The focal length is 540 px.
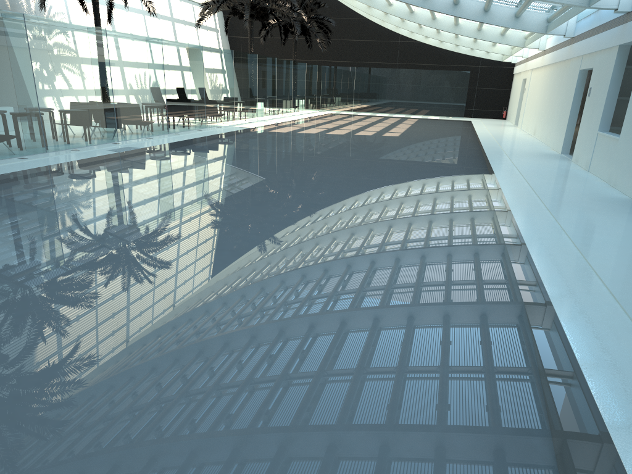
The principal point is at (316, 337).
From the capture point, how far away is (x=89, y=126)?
13.1 metres

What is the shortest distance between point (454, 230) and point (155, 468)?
556 cm

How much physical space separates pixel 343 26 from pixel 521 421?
37333 mm

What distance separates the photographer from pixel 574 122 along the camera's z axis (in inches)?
616

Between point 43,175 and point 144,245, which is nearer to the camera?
point 144,245

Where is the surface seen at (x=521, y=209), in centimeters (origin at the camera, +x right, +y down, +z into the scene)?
(322, -200, 842)

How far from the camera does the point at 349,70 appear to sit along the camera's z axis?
3410 centimetres

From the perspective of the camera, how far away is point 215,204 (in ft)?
25.9

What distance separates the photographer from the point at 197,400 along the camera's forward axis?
307 centimetres

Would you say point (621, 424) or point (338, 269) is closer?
point (621, 424)

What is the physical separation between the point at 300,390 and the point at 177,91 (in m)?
16.6

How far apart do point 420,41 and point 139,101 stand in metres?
24.6

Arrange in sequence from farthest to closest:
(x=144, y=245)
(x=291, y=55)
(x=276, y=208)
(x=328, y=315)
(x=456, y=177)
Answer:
1. (x=291, y=55)
2. (x=456, y=177)
3. (x=276, y=208)
4. (x=144, y=245)
5. (x=328, y=315)

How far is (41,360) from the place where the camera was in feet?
11.2

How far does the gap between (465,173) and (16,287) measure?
32.3ft

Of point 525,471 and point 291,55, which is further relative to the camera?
point 291,55

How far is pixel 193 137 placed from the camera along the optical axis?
1663cm

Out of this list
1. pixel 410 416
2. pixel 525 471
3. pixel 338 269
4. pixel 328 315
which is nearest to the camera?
pixel 525 471

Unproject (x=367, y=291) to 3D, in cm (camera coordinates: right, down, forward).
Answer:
(46, -41, 483)

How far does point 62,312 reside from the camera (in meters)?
4.13

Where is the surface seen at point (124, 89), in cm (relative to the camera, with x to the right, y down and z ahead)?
(-509, -659, 1430)

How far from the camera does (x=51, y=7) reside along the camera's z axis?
2045 cm

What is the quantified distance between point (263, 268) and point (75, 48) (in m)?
10.4
